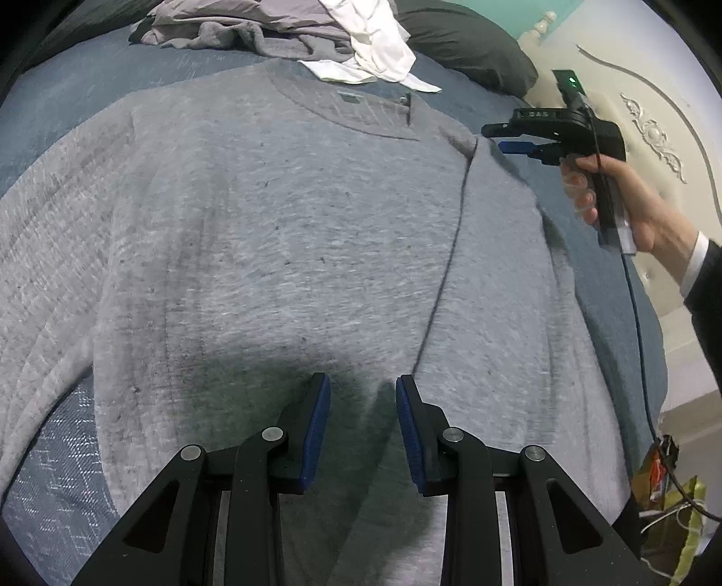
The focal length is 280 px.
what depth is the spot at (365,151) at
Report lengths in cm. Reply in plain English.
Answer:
The estimated depth of the spot at (365,151) from the camera is 20.5 centimetres.
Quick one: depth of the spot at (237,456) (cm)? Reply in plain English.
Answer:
Along the camera's viewing axis, the spot at (237,456) is 6.3 centimetres out.
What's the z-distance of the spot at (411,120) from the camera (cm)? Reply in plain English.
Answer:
The camera sees the spot at (411,120) at a depth of 27.5 centimetres.
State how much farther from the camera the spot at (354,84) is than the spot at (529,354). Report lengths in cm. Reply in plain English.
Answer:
The distance from the camera to the spot at (354,84) minus the distance to the spot at (529,354) comes out to 10.0 centimetres.
